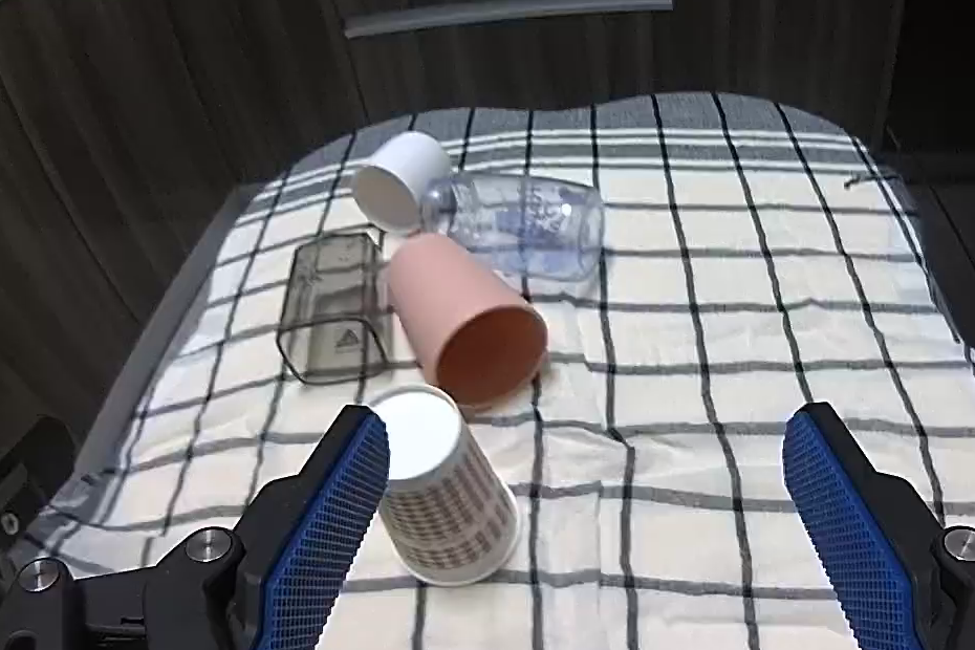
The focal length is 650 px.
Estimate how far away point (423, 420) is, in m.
0.271
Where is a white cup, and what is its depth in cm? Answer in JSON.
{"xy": [450, 515], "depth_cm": 26.7}
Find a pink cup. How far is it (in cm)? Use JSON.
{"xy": [473, 307], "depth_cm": 34.8}
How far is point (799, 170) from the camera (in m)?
0.537
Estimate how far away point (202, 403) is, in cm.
39.3
